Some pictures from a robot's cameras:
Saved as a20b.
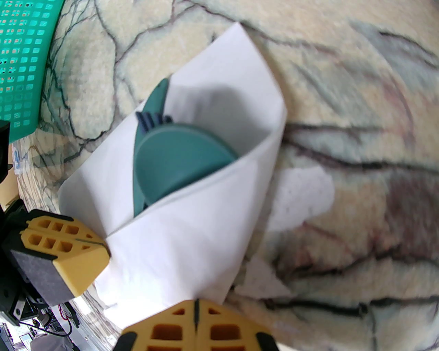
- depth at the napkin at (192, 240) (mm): 79
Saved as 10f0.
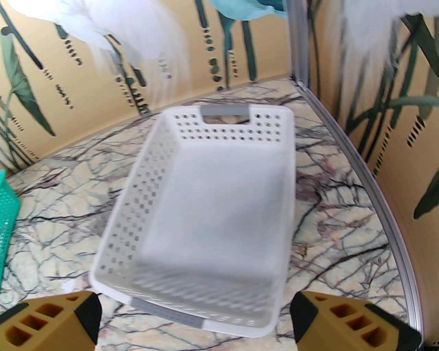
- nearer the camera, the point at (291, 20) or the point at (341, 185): point at (341, 185)
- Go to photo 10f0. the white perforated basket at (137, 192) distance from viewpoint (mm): 313
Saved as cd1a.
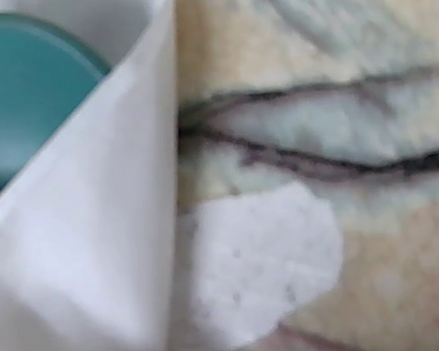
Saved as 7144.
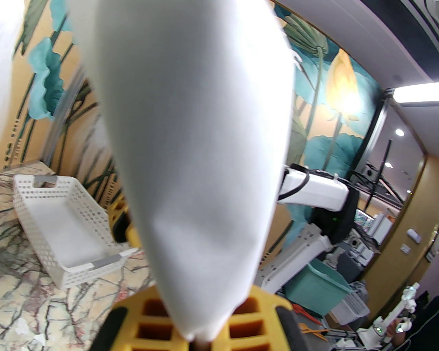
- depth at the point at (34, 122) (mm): 588
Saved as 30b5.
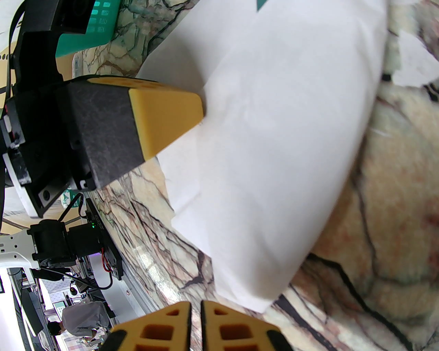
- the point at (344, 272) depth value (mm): 73
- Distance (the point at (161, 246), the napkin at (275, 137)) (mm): 155
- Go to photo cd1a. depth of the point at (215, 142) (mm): 76
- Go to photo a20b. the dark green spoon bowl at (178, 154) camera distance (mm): 69
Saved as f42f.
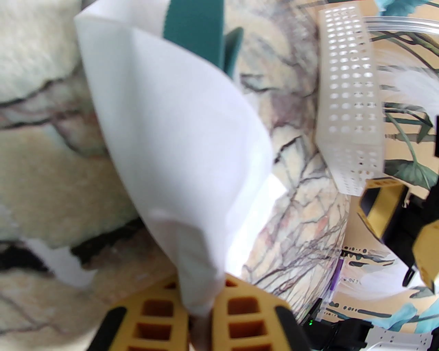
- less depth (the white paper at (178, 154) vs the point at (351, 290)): white paper at (178, 154)
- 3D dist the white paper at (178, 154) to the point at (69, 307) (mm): 78
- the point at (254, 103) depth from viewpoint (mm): 139
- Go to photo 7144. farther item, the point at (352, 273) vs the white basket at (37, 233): point at (352, 273)
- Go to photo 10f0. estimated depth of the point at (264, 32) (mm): 424
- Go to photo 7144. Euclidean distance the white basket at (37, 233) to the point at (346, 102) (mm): 973
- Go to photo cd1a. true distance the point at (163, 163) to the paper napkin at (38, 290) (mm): 23
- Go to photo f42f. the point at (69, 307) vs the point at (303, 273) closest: point at (69, 307)
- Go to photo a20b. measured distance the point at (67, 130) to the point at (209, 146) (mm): 151
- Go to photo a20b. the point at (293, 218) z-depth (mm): 68
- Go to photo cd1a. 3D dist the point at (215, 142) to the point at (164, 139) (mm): 8
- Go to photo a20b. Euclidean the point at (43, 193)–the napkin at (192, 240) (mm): 269
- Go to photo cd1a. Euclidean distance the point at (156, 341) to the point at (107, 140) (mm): 28
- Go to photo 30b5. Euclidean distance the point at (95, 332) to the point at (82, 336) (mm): 197
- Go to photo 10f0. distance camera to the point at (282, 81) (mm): 478
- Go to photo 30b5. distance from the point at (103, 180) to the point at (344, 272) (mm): 120
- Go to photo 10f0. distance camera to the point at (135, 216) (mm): 311
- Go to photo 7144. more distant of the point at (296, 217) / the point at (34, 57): point at (296, 217)
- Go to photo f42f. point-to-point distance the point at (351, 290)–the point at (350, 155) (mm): 592
